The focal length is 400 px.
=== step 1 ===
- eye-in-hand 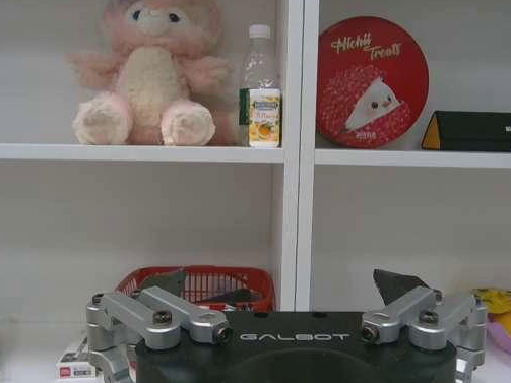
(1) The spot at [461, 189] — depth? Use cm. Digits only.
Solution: 76.0
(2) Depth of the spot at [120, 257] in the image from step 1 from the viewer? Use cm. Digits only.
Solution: 76.1
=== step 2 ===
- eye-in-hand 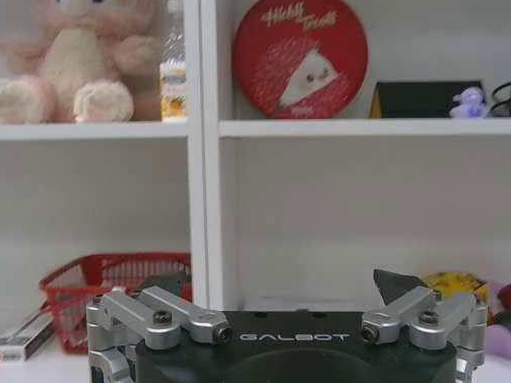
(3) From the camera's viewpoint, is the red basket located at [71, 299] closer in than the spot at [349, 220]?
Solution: Yep
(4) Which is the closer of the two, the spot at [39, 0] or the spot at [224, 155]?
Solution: spot at [224, 155]
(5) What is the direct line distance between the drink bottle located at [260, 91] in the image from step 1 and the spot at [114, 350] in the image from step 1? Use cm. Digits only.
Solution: 43.0
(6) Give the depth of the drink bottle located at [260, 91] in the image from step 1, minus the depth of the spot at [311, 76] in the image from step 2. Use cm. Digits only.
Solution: -8.8
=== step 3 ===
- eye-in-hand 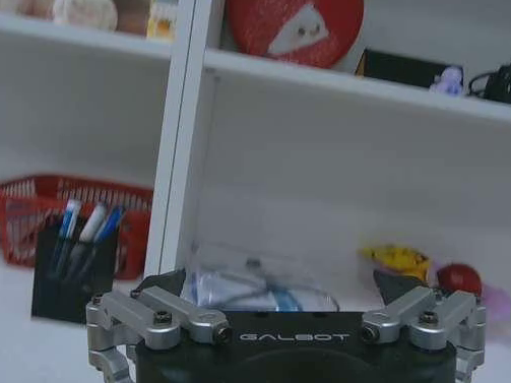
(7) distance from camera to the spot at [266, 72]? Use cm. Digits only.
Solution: 47.6
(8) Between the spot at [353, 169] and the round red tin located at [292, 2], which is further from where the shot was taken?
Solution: spot at [353, 169]
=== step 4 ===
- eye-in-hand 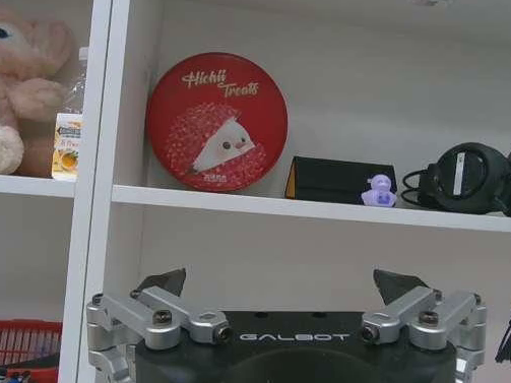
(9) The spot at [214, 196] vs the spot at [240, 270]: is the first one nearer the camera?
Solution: Yep
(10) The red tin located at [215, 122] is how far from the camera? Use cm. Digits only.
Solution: 60.8
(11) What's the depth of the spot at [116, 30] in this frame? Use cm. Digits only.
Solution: 43.3
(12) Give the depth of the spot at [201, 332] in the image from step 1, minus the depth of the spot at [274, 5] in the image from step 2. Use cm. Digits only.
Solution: -49.8
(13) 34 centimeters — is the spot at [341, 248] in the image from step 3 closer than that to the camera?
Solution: Nope
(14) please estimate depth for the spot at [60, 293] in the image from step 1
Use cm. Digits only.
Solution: 76.7
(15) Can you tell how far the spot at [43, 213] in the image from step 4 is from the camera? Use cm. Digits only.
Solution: 65.1
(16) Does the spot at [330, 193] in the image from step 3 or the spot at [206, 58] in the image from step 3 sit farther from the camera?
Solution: spot at [330, 193] in the image from step 3
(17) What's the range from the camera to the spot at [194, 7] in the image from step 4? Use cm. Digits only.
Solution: 67.8
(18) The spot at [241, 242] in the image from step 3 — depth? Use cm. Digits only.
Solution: 76.9
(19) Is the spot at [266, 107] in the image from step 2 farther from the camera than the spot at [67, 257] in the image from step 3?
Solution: Yep
